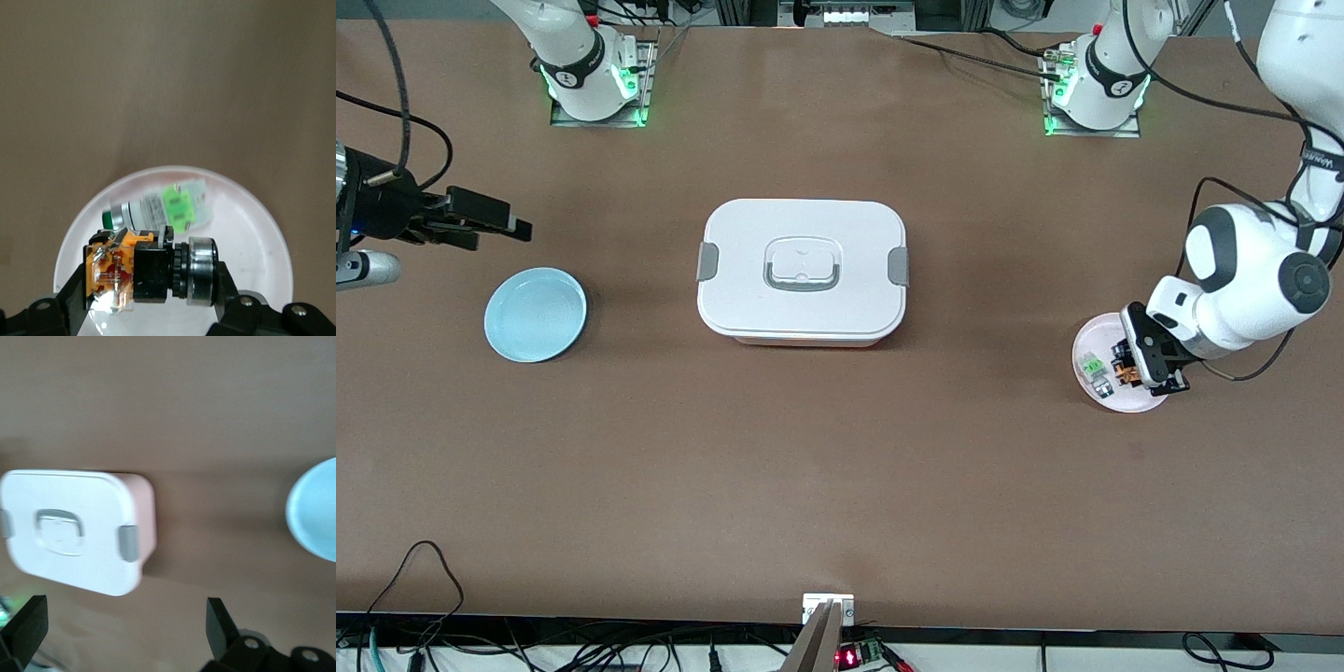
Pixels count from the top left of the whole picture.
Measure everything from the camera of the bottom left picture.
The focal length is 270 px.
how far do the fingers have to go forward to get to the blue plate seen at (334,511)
about 11.3 in
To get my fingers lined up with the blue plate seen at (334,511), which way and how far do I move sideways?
right: 12.9 in
